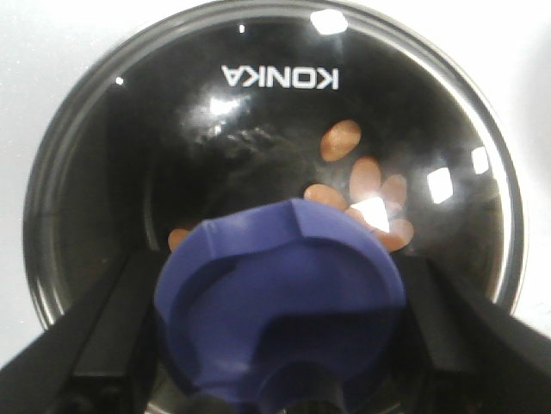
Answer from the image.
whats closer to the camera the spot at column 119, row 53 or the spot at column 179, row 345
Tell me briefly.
The spot at column 179, row 345, I think.
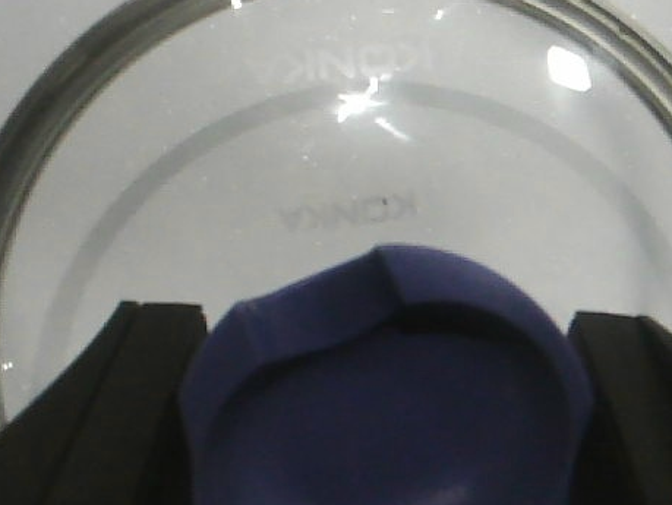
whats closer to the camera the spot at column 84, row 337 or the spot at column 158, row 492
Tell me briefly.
The spot at column 158, row 492, I think.
